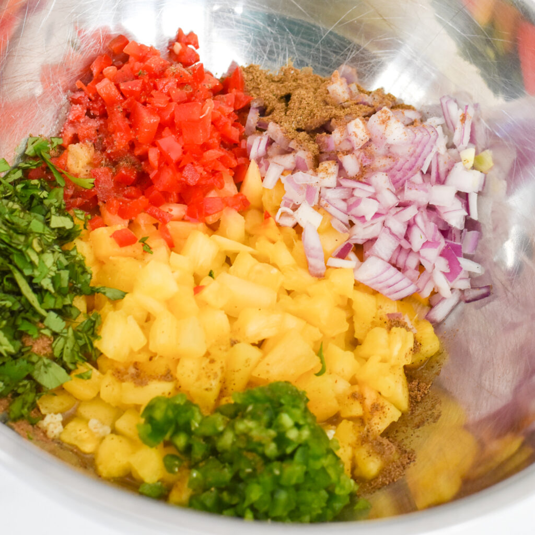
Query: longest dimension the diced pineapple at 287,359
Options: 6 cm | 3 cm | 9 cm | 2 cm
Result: 2 cm
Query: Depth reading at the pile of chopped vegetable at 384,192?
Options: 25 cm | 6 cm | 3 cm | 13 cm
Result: 25 cm
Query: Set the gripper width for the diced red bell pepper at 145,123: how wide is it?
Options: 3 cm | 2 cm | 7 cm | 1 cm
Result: 1 cm
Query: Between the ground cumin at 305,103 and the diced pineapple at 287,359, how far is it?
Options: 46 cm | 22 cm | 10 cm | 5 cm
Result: 10 cm
